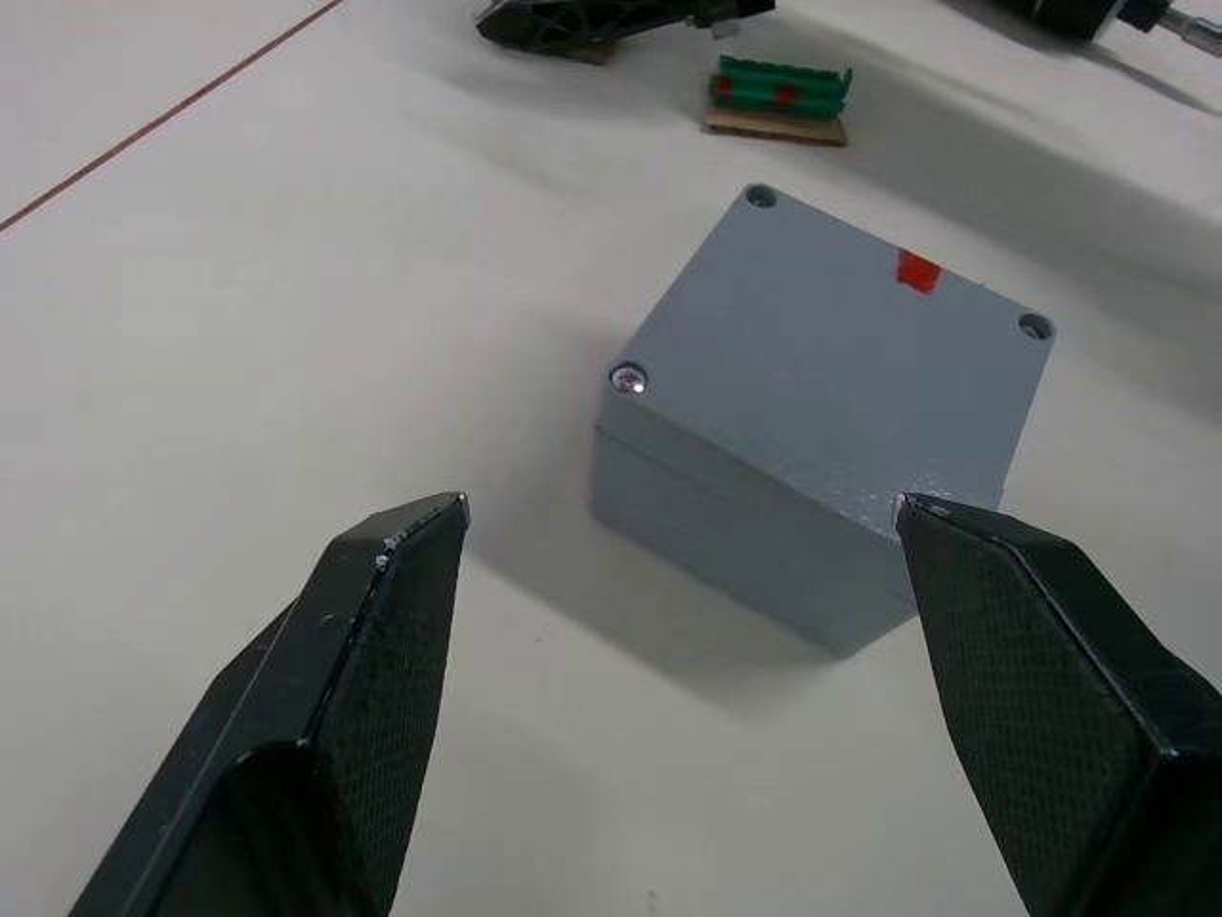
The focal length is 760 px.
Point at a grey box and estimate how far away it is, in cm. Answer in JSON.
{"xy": [808, 386], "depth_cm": 15.0}
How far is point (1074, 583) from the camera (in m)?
0.069
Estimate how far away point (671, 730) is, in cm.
16.8
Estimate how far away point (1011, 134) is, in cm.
30.7
